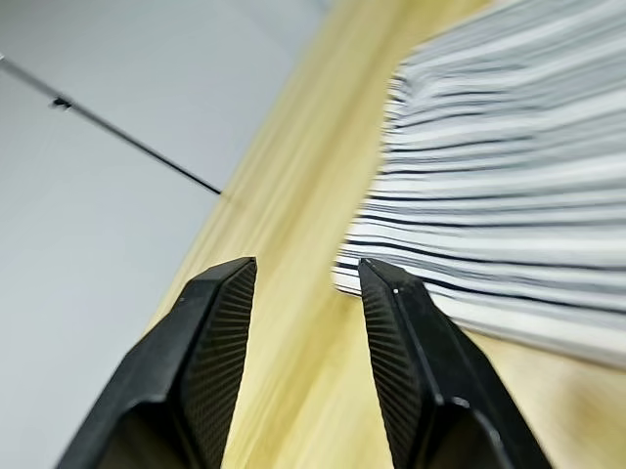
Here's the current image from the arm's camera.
(1) Measure how far the point at (130, 260) and the point at (48, 247) are from each other.
A. 0.54 metres
B. 0.27 metres
Solution: B
(2) Let me know whether the point at (151, 236) is farther from the camera than 0.6 metres.
A. Yes
B. No
Solution: A
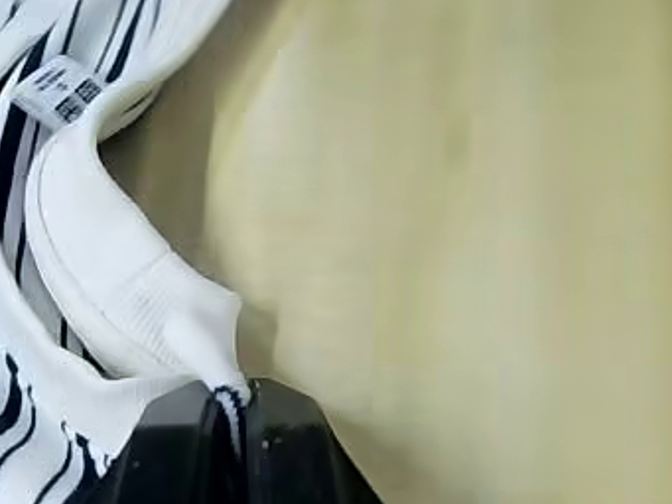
(3) Measure how far the point at (148, 351) and the point at (111, 0) are from each other.
A. 0.40 metres
B. 0.04 metres
C. 0.19 metres
D. 0.09 metres
Solution: D
(4) Let me know whether the point at (46, 315) is farther from the camera than 0.047 metres.
A. Yes
B. No
Solution: A
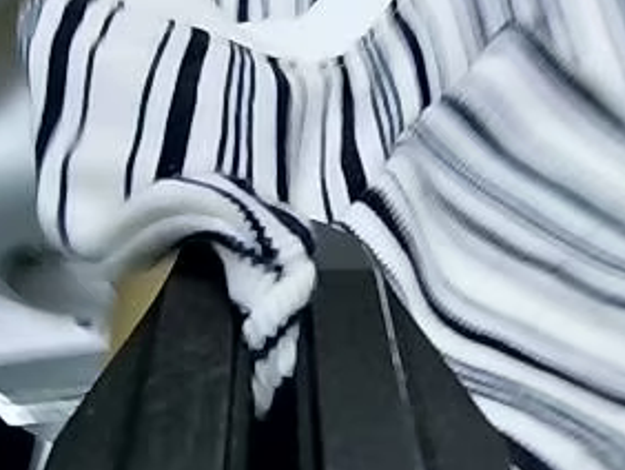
(5) Measure how far the point at (224, 45) and the point at (559, 389) are from each other.
A. 0.25 metres
B. 0.11 metres
C. 0.05 metres
D. 0.02 metres
Solution: B
(6) Let me know whether the point at (559, 389) is farther from the camera than 0.2 metres.
A. Yes
B. No
Solution: B
